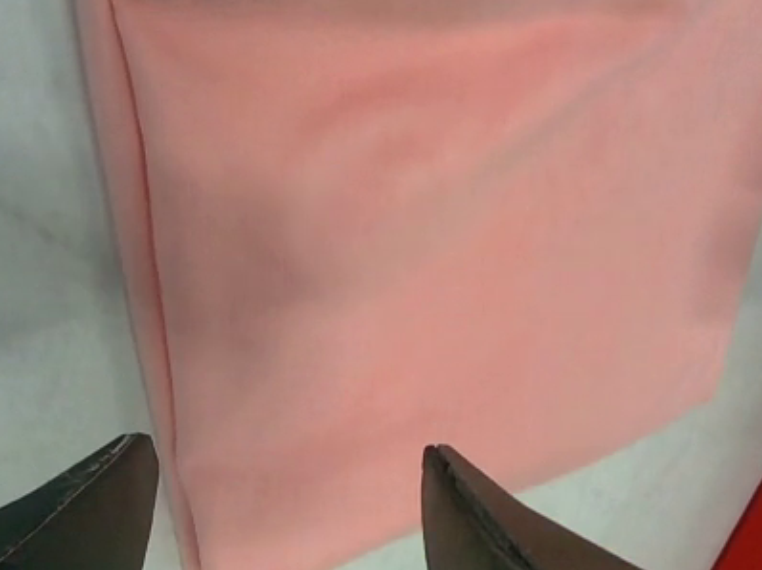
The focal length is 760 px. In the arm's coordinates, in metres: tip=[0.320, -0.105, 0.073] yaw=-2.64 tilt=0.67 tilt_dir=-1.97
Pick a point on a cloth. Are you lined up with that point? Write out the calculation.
Cloth: at (439, 157)
Going straight down, the gripper lands at: (176, 350)
Error right in the image: about 0.080 m
Error up in the image: about 0.039 m
Image right, in the arm's axes = (cos(yaw), sin(yaw)) = (cos(-2.64), sin(-2.64)) = (-0.877, -0.481)
Image up, in the arm's axes = (-sin(yaw), cos(yaw)) = (0.481, -0.877)
Move = error right * image right + error up * image up = 0.080 * (-0.877, -0.481) + 0.039 * (0.481, -0.877) = (-0.051, -0.073) m
Goal = tip + move = (0.320, -0.105) + (-0.051, -0.073) = (0.269, -0.178) m
Distance to move = sqrt((-0.051)^2 + (-0.073)^2) = 0.089 m
Lined up (within 0.02 m)? 0.089 >= 0.02, so no
